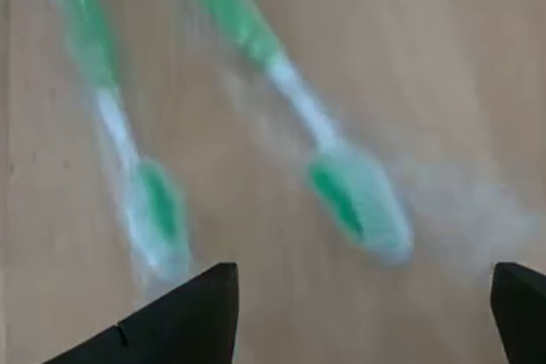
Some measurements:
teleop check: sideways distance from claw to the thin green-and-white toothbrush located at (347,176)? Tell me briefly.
Something like 2 millimetres left.
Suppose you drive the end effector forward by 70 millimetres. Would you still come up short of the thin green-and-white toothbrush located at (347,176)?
No
